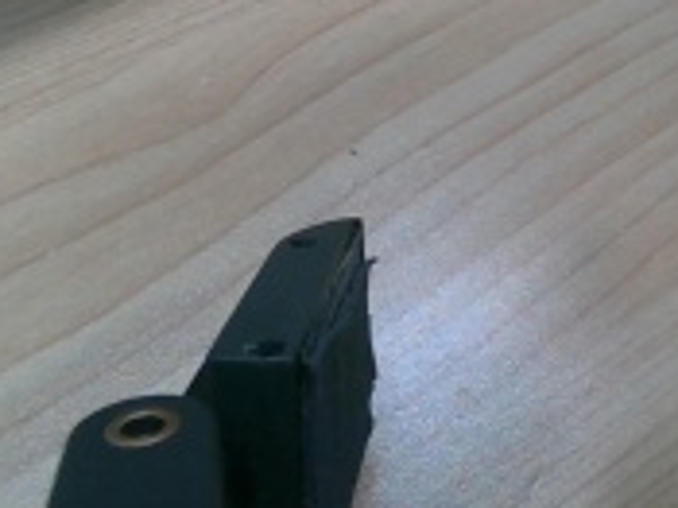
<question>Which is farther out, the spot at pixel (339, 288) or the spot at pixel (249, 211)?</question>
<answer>The spot at pixel (249, 211).</answer>
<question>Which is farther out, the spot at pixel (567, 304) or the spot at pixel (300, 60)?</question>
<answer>The spot at pixel (300, 60).</answer>
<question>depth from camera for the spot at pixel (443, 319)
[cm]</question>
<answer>13.1 cm.</answer>
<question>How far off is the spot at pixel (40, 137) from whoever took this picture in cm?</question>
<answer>14.9 cm.</answer>
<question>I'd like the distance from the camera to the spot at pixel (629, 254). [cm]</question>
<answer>13.6 cm.</answer>
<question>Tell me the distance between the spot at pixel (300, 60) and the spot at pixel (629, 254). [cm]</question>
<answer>6.8 cm.</answer>
